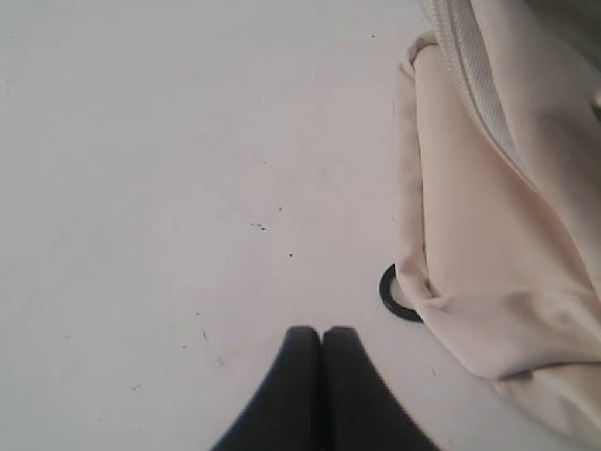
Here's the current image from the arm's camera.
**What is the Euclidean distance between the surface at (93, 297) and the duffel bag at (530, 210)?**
Close to 20.2 cm.

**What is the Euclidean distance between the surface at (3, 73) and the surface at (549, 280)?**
Close to 40.6 cm.

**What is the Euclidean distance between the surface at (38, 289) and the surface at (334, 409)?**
Close to 26.0 cm.

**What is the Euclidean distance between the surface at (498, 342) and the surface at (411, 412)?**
Close to 4.3 cm.

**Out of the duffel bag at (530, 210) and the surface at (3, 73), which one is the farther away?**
The surface at (3, 73), I'd say.

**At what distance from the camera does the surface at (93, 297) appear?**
The camera is 30.3 cm from the surface at (93, 297).

